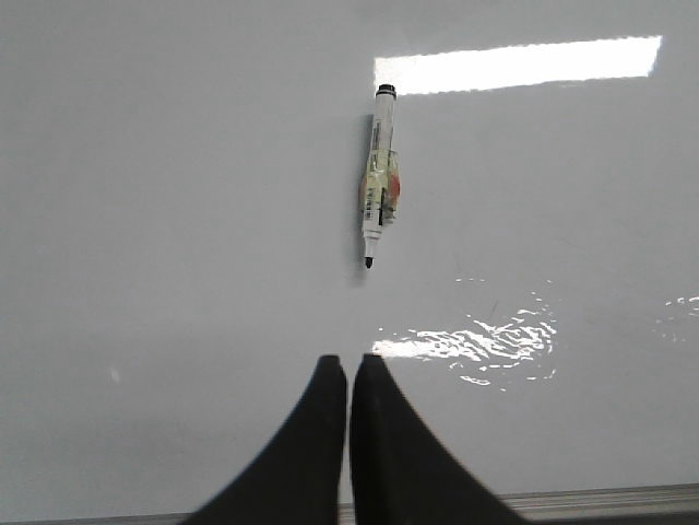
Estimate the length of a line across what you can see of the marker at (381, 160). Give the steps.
Actual size ≈ 11.3 cm
Opposite edges: (379, 238), (383, 85)
Apparent size = sqrt((383 - 379)^2 + (238 - 85)^2) = 153 px
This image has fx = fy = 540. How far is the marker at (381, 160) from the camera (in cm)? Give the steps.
Depth = focal length * actual size / apparent size = 540 * 11.3 / 153 = 39.9 cm
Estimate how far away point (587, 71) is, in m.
0.43
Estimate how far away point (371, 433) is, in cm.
8.3
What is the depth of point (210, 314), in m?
0.39
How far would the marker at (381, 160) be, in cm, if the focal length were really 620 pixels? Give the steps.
Depth = focal length * actual size / apparent size = 620 * 11.3 / 153 = 45.8 cm
